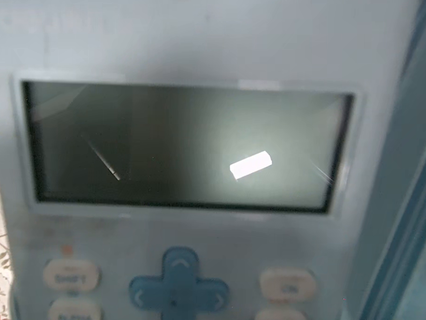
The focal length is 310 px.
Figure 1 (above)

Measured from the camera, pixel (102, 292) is 2.7 inches away.
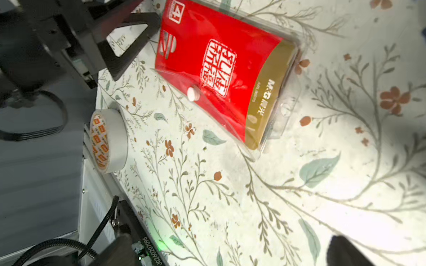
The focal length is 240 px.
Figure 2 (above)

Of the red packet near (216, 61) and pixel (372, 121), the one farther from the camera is the red packet near (216, 61).
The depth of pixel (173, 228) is 11.6 inches.
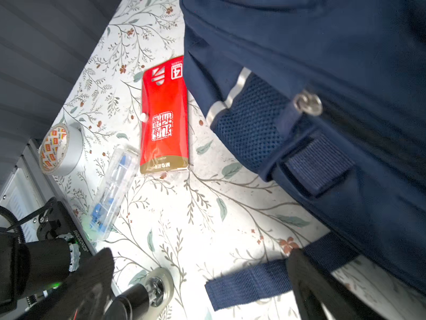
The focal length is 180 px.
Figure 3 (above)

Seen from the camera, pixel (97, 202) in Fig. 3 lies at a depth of 10.9 inches.
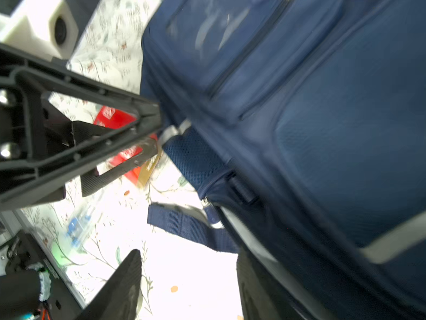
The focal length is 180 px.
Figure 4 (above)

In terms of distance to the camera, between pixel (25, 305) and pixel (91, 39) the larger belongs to pixel (91, 39).
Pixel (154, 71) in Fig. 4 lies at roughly 8.1 inches from the camera.
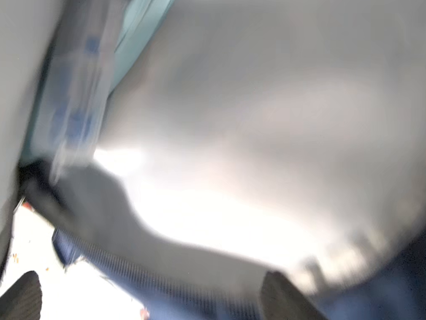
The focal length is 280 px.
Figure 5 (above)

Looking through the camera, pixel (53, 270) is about 13.1 inches away.
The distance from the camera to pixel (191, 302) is 6.3 inches.
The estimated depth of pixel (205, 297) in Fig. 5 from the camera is 6.3 inches.
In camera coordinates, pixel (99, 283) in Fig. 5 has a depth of 11.6 inches.
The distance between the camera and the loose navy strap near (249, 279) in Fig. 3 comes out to 6.7 inches.
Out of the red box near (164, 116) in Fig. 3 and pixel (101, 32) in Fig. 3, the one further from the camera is pixel (101, 32) in Fig. 3.
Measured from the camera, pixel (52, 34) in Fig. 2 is 6.3 inches away.
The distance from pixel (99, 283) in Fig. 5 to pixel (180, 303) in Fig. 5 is 6.9 inches.
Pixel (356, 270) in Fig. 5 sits 5.5 inches from the camera.
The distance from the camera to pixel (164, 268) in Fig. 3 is 8.5 inches.
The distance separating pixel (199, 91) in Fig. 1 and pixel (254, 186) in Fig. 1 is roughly 0.9 inches.
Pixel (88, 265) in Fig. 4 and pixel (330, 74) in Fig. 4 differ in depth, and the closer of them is pixel (330, 74) in Fig. 4.
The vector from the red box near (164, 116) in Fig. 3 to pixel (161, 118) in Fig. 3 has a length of 0.2 inches.
